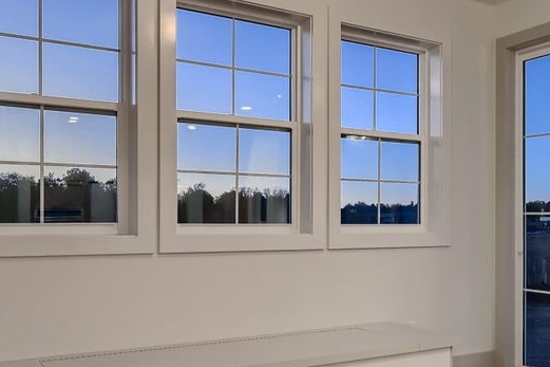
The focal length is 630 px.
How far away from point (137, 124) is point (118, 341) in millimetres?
1054

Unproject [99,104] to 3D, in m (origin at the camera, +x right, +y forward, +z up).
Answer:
(-0.85, 3.14, 0.38)

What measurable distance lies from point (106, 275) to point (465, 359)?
2505 mm

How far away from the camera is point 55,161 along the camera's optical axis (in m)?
3.05

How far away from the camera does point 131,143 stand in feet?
10.5

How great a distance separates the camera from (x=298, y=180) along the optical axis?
3693 mm

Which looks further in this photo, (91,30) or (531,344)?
(531,344)

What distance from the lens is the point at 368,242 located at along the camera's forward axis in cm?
378

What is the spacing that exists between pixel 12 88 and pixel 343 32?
1.94 metres

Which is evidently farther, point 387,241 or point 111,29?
point 387,241

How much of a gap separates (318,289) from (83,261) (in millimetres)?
1325

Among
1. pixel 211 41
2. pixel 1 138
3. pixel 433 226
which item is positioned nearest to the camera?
pixel 1 138

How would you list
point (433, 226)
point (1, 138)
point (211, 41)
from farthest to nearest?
point (433, 226) → point (211, 41) → point (1, 138)

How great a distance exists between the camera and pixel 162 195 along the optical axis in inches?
124

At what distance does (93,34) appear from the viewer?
3.20 m

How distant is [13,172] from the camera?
9.74ft

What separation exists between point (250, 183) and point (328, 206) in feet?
1.58

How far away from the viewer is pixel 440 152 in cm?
415

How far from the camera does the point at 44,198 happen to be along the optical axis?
3.02 metres

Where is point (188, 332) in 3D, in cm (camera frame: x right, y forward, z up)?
(-44, 318, -77)

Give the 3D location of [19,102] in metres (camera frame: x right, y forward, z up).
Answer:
(-1.17, 2.98, 0.36)

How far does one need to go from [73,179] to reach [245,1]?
1321 mm
